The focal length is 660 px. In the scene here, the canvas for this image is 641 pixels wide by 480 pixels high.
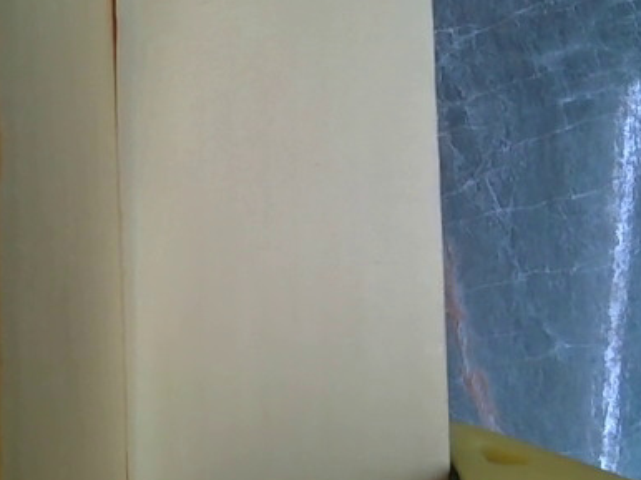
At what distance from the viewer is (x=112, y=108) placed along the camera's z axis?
68mm

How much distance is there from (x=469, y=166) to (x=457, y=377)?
0.06 metres

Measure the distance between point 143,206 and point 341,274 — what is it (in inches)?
0.91

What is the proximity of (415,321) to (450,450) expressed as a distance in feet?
0.06

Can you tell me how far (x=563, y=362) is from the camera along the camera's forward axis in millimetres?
180

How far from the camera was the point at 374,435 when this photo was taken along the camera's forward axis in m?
0.07

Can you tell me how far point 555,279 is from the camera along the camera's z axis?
0.18 metres

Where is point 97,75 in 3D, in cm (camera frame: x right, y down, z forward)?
(-2.3, -1.7, 6.5)

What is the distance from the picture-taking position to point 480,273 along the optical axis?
180mm

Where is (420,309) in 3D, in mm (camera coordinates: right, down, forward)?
(12, 8, 77)

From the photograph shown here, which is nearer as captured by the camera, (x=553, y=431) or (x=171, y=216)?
(x=171, y=216)

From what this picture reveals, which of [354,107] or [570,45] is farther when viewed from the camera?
[570,45]

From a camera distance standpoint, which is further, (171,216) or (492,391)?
(492,391)

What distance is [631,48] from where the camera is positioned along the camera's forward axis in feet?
0.61

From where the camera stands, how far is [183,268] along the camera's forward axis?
70mm

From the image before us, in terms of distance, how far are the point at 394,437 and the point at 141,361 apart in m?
0.03

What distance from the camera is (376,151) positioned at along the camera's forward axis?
0.249 ft
